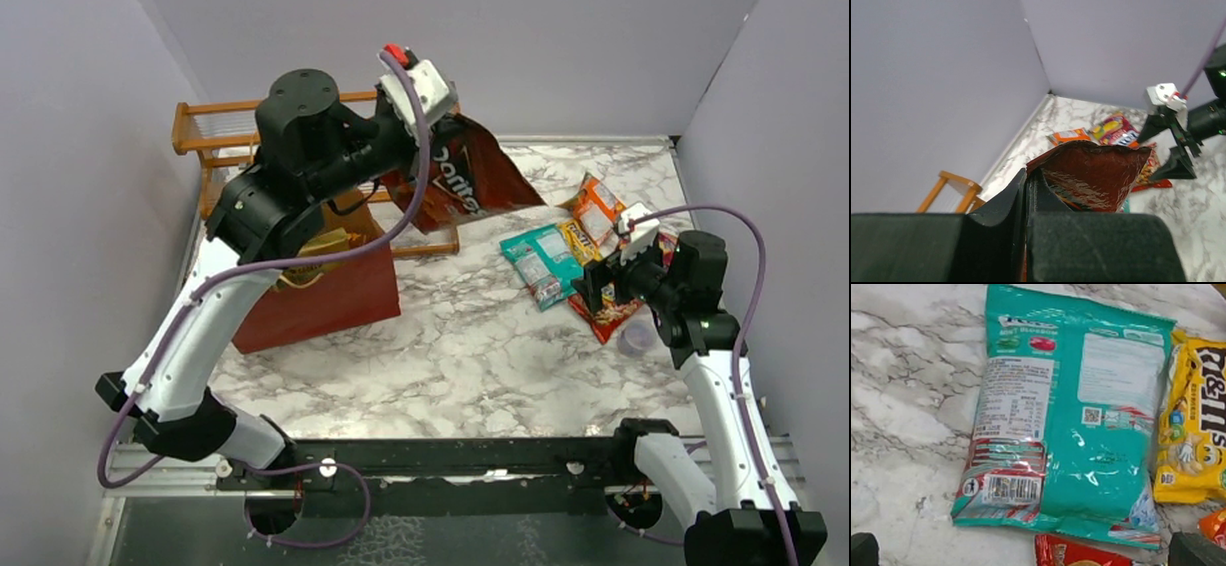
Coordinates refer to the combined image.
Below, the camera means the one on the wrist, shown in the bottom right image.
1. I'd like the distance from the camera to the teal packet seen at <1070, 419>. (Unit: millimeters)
Close to 325 millimeters.
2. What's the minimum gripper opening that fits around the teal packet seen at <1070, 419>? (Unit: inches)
I'd say 4.7 inches.
